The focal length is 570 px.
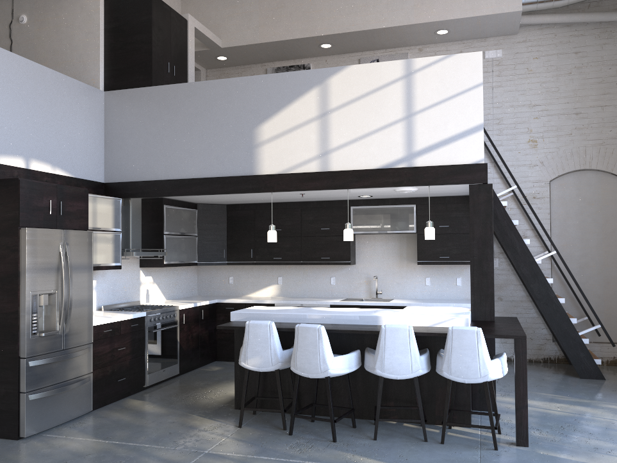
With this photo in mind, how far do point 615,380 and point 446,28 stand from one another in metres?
5.01

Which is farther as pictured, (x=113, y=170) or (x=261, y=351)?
(x=113, y=170)

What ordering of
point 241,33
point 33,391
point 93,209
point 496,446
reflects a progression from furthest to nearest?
point 241,33
point 93,209
point 33,391
point 496,446

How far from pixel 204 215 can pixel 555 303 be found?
16.0 ft

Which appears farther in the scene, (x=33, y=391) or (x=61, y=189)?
(x=61, y=189)

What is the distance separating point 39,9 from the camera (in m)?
7.14

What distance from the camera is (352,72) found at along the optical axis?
5.95 metres

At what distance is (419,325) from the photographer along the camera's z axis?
5.09 metres

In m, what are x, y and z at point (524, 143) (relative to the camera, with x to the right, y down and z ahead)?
(3.04, -1.23, 8.00)

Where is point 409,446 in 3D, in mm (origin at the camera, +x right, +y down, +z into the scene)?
(795, 1700, 4466)

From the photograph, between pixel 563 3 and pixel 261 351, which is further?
pixel 563 3

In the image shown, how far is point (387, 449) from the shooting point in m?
4.40

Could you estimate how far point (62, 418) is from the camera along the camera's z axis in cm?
509

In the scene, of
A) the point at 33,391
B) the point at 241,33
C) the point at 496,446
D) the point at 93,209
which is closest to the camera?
the point at 496,446

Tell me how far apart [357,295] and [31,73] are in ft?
16.3

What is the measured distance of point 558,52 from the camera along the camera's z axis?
7.91m

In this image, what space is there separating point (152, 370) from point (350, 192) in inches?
124

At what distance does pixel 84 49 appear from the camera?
6927 mm

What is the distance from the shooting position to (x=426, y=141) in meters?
5.70

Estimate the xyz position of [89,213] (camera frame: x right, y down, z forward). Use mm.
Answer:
(-2318, -186, 6019)

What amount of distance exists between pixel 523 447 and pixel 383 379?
4.25 ft

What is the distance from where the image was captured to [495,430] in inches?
191

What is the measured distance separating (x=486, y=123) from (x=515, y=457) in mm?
5204
